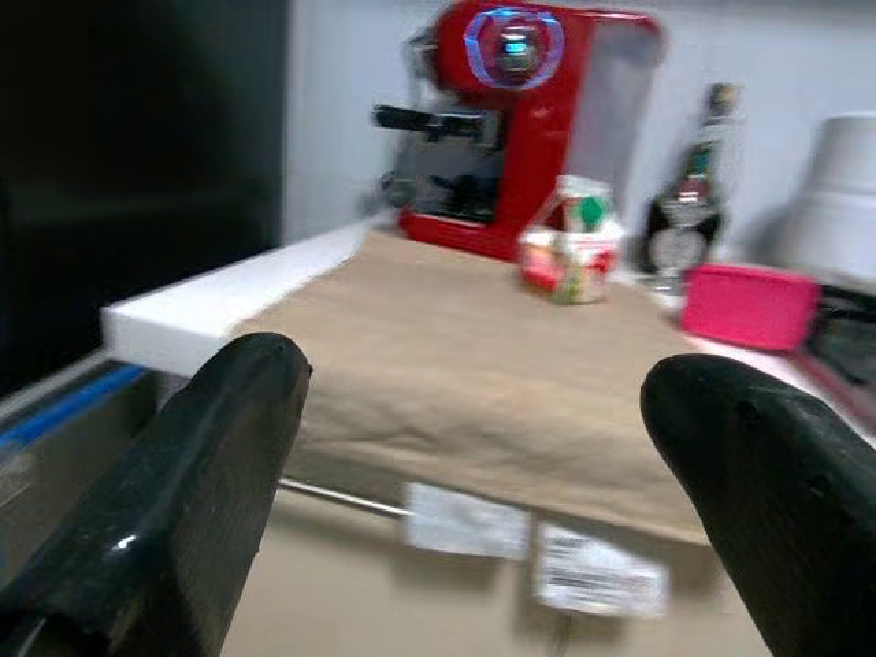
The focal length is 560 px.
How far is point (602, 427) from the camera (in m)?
0.306
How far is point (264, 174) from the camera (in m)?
0.783
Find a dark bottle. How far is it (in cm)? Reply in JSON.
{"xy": [686, 218], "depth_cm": 65.0}
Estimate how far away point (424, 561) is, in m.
0.385
